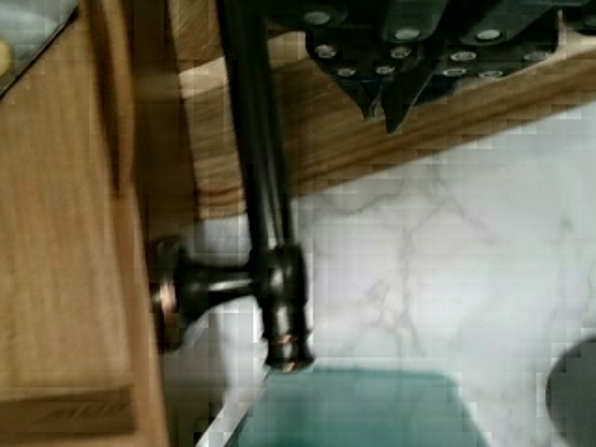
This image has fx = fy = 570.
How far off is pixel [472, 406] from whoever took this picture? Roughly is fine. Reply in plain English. About 33 cm.
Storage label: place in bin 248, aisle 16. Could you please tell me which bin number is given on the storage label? The storage label gives bin 248.
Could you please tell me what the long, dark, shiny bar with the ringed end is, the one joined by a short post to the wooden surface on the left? It looks like a dark metal bar handle.
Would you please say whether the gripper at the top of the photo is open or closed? The gripper appears to be closed, with its pointed tips together.
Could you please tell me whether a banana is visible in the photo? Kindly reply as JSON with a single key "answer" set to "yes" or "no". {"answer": "no"}
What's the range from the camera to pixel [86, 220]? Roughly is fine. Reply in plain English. It's 33 cm away.
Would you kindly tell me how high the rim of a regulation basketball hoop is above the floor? A regulation basketball rim is 10 feet, or about 3.05 meters, above the floor.
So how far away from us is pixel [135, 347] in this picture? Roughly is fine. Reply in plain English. 24 cm or so.
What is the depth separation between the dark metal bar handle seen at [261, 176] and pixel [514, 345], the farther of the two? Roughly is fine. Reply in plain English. Pixel [514, 345] sits 7 cm further back.
